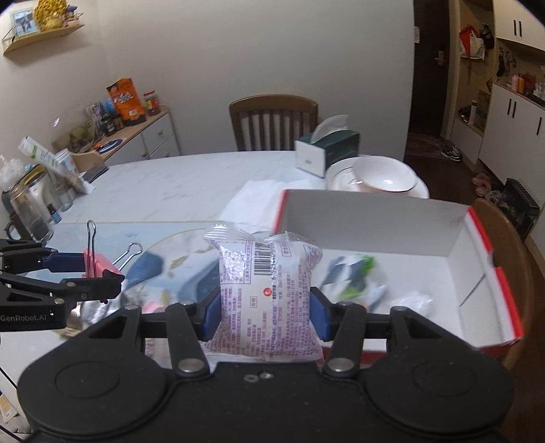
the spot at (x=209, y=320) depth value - 4.0 inches
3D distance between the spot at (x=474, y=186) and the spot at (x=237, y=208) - 92.3 inches
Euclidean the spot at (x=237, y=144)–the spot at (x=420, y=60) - 92.7 inches
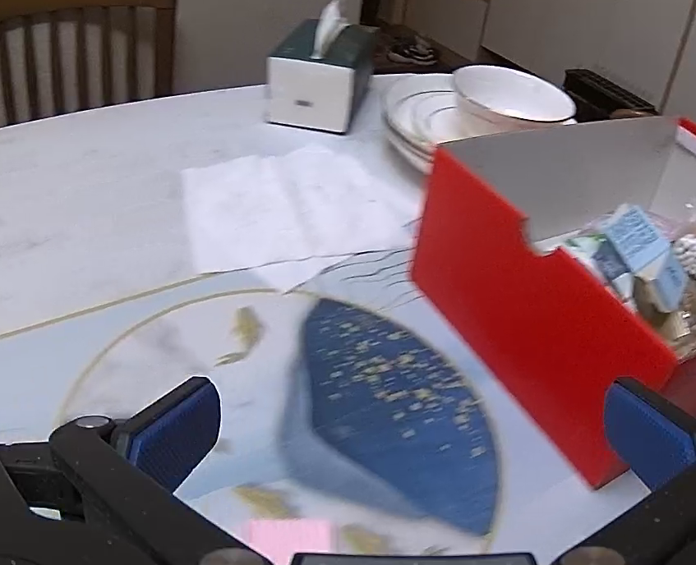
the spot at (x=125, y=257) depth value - 17.0 inches
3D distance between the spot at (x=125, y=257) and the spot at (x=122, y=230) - 1.3 inches
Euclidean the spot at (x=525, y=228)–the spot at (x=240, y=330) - 7.4 inches
